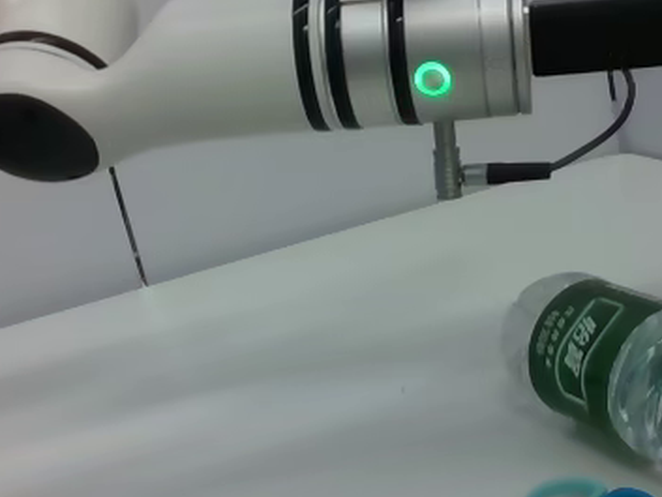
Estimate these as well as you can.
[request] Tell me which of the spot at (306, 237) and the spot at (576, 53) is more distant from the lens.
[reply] the spot at (306, 237)
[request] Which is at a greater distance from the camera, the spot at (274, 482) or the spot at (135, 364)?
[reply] the spot at (135, 364)
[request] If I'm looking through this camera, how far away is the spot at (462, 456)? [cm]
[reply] 47.5 centimeters
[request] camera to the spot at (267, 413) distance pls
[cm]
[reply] 56.5 centimeters
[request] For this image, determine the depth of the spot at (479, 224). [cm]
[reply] 81.1 centimeters
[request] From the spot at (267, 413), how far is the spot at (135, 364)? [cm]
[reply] 13.9 centimeters
